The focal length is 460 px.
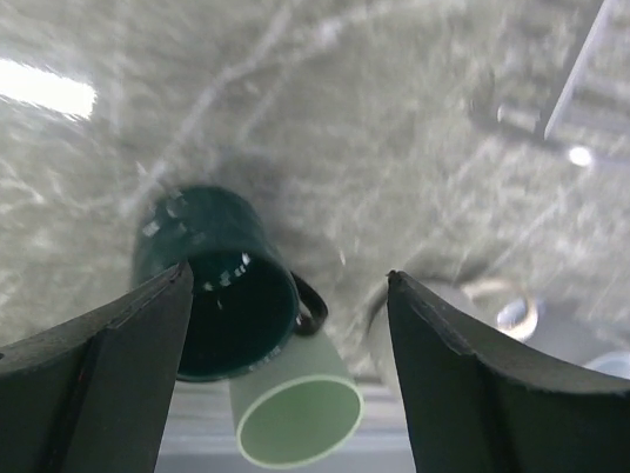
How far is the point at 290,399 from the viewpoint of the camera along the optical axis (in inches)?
12.54

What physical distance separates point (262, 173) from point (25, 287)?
167 mm

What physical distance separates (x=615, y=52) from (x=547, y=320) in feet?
0.77

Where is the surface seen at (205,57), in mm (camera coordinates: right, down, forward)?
(-61, -100, 252)

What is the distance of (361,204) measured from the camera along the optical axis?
0.34m

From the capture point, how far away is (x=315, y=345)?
28.1 cm

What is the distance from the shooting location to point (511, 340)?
9.0cm

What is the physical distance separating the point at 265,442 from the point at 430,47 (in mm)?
270

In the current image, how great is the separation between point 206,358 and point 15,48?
0.627 feet

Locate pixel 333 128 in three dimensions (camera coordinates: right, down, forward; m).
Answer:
(0.012, -0.070, 0.299)

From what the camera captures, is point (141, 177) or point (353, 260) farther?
point (353, 260)

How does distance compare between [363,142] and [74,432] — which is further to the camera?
[363,142]

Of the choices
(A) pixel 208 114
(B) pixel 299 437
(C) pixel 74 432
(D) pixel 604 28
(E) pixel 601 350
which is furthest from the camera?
(E) pixel 601 350

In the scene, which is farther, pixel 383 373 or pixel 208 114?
pixel 383 373

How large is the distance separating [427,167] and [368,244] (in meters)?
0.07

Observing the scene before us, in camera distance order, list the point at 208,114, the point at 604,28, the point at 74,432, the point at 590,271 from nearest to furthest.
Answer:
1. the point at 74,432
2. the point at 208,114
3. the point at 604,28
4. the point at 590,271

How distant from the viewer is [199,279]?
32.0 centimetres

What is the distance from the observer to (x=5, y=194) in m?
0.26

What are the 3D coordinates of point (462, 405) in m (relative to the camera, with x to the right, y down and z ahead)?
(0.025, 0.029, 0.080)

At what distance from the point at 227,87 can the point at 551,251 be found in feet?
1.09

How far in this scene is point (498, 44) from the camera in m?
0.30

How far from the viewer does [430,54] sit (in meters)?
0.29

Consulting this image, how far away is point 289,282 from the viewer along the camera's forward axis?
24.1cm
